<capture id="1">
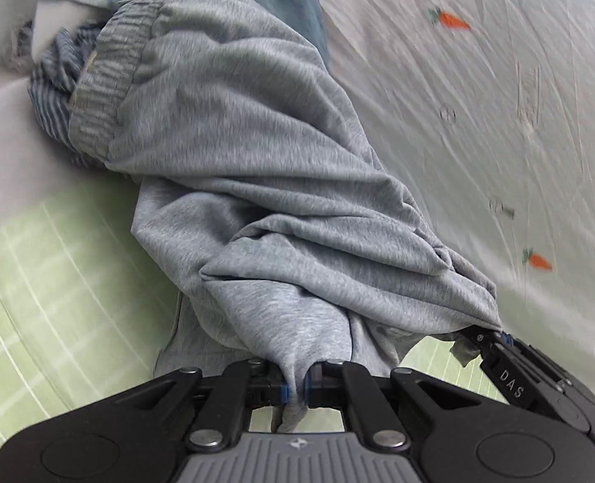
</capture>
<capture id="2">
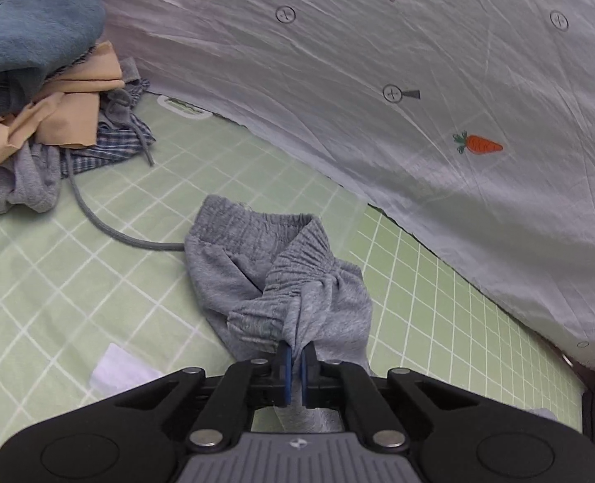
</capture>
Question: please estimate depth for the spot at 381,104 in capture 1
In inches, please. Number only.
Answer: 19.3

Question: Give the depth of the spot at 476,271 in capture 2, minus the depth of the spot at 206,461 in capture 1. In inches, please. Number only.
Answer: 15.8

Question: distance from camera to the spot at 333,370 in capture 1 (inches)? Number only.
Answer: 3.9

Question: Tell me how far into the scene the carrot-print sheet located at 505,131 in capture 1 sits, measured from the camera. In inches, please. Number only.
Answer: 16.1

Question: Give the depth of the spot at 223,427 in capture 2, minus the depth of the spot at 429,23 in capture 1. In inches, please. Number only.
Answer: -12.4

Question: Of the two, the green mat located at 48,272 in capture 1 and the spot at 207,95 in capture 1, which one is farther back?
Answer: green mat located at 48,272 in capture 1

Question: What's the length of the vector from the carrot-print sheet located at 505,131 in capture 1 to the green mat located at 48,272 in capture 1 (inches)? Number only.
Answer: 24.7

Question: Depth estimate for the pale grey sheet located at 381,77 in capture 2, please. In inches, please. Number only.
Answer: 14.7

